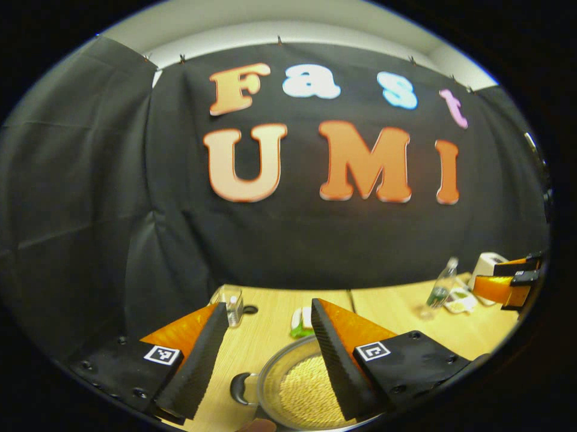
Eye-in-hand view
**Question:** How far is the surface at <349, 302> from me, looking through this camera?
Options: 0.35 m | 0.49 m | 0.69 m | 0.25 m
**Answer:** 0.49 m

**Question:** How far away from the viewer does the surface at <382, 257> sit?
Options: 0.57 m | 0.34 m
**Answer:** 0.57 m

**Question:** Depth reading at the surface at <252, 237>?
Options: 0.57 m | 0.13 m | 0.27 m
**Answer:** 0.57 m

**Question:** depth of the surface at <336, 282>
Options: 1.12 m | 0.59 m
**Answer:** 0.59 m

